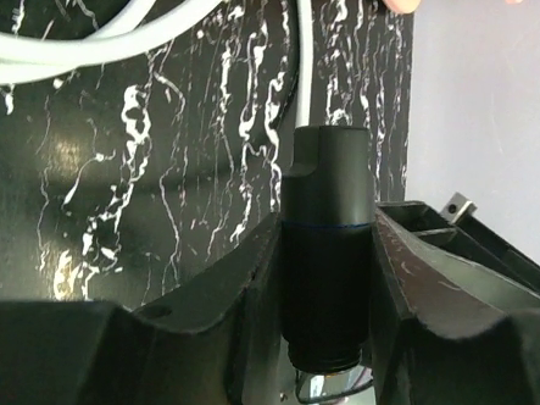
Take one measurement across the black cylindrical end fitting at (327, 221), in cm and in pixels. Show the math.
True span ≈ 6.1 cm
Edges: (327, 127), (327, 373)
Span in pixels = 373 − 127 = 246 px
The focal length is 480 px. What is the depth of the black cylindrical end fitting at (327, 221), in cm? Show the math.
Depth = focal length × true span / span in pixels = 480 × 6.1 / 246 = 11.9 cm
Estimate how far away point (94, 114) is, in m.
0.33
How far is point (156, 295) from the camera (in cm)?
38.7
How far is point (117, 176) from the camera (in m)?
0.35
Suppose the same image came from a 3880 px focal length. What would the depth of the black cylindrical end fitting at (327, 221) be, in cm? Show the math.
Depth = focal length × true span / span in pixels = 3880 × 6.1 / 246 = 96.2 cm
